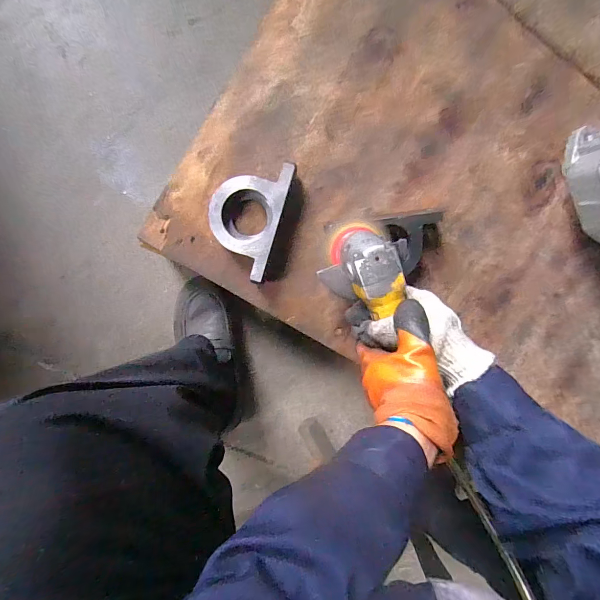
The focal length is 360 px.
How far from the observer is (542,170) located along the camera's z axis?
0.53m

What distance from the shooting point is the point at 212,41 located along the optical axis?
0.55m

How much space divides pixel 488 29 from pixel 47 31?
61.3cm

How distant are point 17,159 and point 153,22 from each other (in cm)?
27.8

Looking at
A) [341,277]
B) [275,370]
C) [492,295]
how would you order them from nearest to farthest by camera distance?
1. [341,277]
2. [492,295]
3. [275,370]

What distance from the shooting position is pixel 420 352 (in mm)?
323

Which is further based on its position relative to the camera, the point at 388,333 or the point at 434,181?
the point at 434,181

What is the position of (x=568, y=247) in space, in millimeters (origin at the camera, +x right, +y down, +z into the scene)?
(400, -78, 542)

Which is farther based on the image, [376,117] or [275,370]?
[275,370]

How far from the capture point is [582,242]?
54.4cm

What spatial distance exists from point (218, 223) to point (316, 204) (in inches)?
5.30

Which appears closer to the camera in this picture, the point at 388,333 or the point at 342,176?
the point at 388,333

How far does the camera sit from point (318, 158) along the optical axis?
48.0cm

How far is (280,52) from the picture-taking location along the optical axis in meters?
0.45

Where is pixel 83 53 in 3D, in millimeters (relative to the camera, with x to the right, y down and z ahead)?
(-308, -352, 519)

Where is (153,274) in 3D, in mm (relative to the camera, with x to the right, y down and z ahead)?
(-237, -42, 587)

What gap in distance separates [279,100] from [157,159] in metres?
0.21

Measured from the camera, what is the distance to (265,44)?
1.465 ft

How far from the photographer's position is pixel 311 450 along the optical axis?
2.081 feet

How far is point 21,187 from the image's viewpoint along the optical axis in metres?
0.54

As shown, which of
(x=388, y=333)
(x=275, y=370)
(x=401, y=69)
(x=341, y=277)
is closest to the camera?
(x=388, y=333)

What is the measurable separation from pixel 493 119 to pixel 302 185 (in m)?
0.28

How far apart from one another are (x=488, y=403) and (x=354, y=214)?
288 mm
